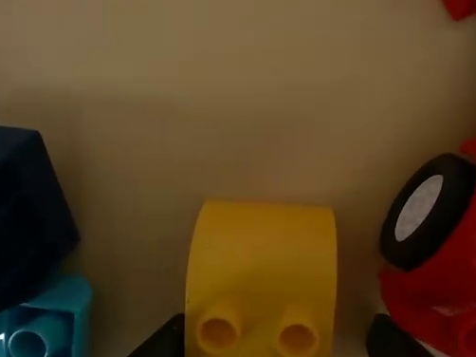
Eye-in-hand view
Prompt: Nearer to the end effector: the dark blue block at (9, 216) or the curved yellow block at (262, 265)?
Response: the curved yellow block

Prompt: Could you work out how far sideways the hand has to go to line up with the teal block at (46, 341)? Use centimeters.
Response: It's 5.1 cm left.

